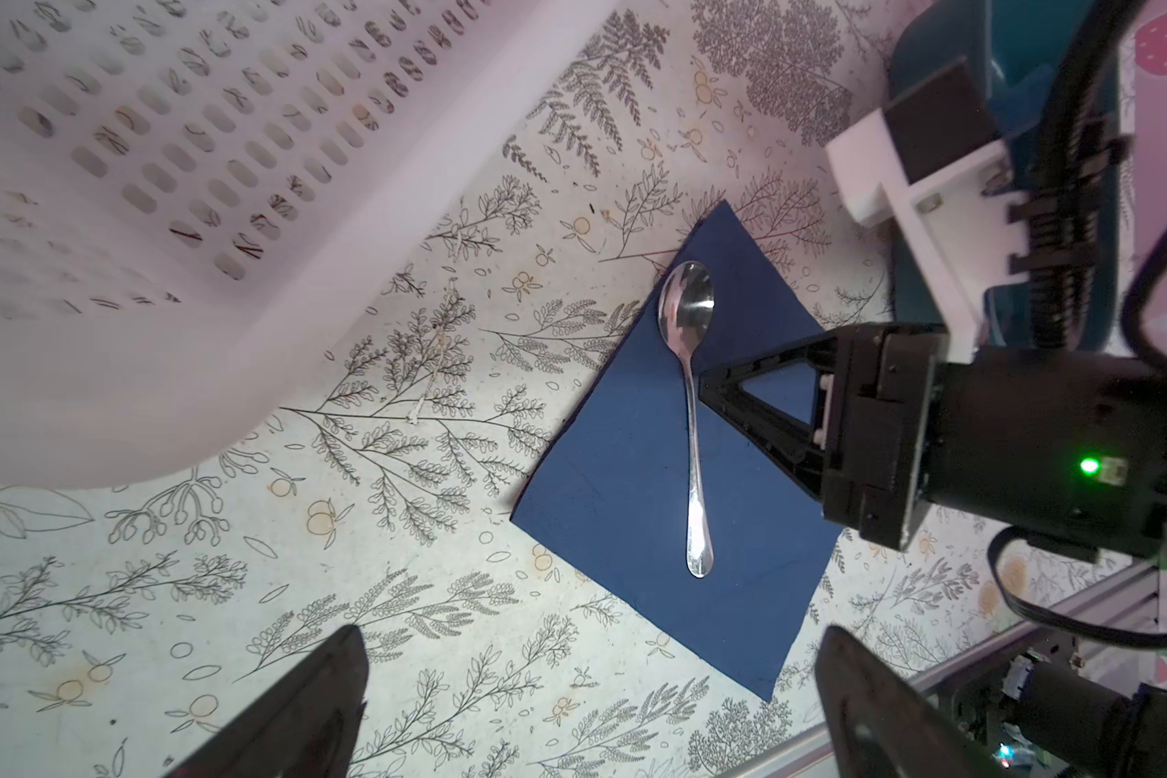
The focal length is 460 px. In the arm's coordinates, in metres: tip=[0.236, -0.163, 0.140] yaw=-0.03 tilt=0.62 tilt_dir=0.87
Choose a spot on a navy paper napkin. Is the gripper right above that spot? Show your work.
Navy paper napkin: at (601, 502)
Where the gripper would land: (475, 506)
Error right in the picture: about 0.064 m
Error up in the picture: about -0.003 m
Picture right, in the arm's axes = (cos(yaw), sin(yaw)) = (cos(-0.03), sin(-0.03)) = (1.000, -0.030)
Picture up, in the arm's axes = (-sin(yaw), cos(yaw)) = (0.030, 1.000)
Move = error right * picture right + error up * picture up = 0.064 * (1.000, -0.030) + (-0.003) * (0.030, 1.000) = (0.064, -0.005) m
New position = tip + move = (0.236, -0.163) + (0.064, -0.005) = (0.300, -0.168) m
Distance to move = sqrt(0.064^2 + (-0.005)^2) = 0.064 m
Lined up (within 0.02 m)? 0.064 >= 0.02, so no
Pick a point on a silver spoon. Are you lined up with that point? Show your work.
Silver spoon: at (688, 286)
Where the gripper would land: (475, 506)
Error right in the picture: about 0.106 m
Error up in the picture: about 0.102 m
Picture right, in the arm's axes = (cos(yaw), sin(yaw)) = (cos(-0.03), sin(-0.03)) = (1.000, -0.030)
Picture up, in the arm's axes = (-sin(yaw), cos(yaw)) = (0.030, 1.000)
Move = error right * picture right + error up * picture up = 0.106 * (1.000, -0.030) + 0.102 * (0.030, 1.000) = (0.109, 0.099) m
New position = tip + move = (0.236, -0.163) + (0.109, 0.099) = (0.345, -0.064) m
Distance to move = sqrt(0.109^2 + 0.099^2) = 0.147 m
Lined up (within 0.02 m)? 0.147 >= 0.02, so no
